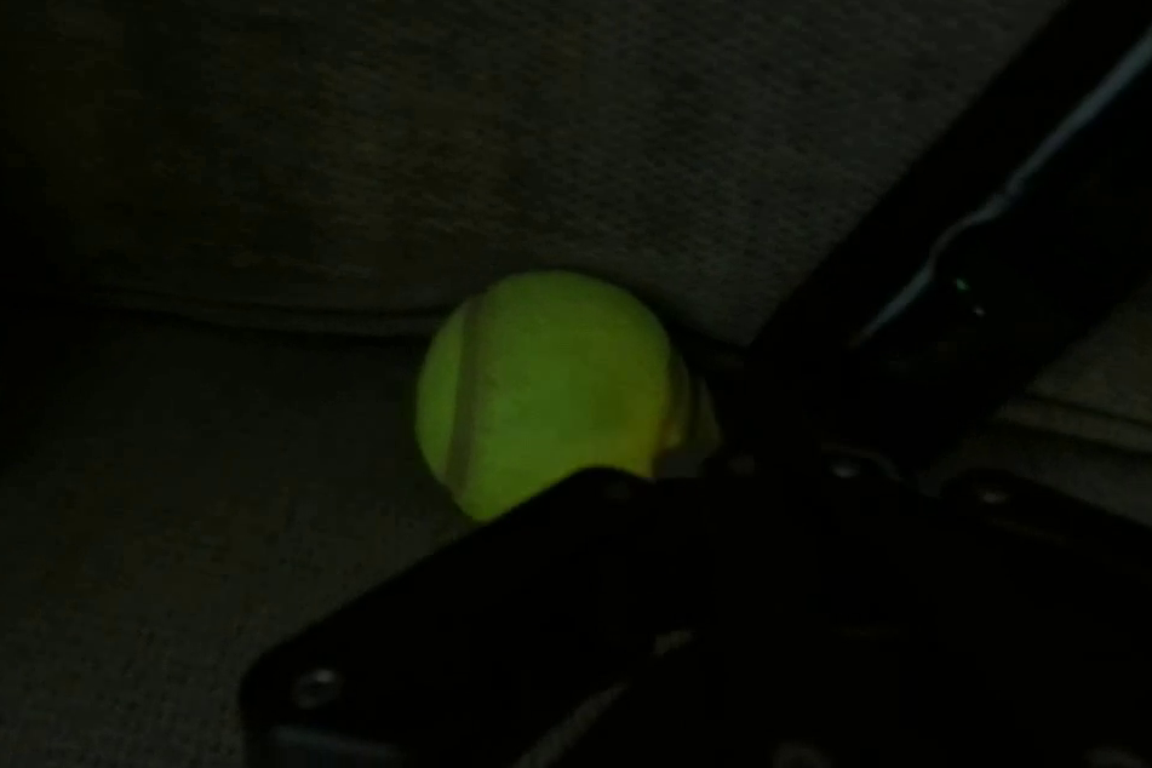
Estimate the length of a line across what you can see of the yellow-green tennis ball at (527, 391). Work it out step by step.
Real size ≈ 5.9 cm
Edge pixels: (415, 418), (681, 356)
Size in pixels = √((681 - 415)² + (418 - 356)²) = 273 px
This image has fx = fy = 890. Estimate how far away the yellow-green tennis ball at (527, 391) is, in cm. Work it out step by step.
Depth = focal length · real size / size in pixels = 890 · 5.9 / 273 = 19.2 cm
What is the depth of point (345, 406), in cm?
22.8
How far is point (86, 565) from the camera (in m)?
0.19
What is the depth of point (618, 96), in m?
0.18
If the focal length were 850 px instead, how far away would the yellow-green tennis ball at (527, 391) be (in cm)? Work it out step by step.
Depth = focal length · real size / size in pixels = 850 · 5.9 / 273 = 18.4 cm
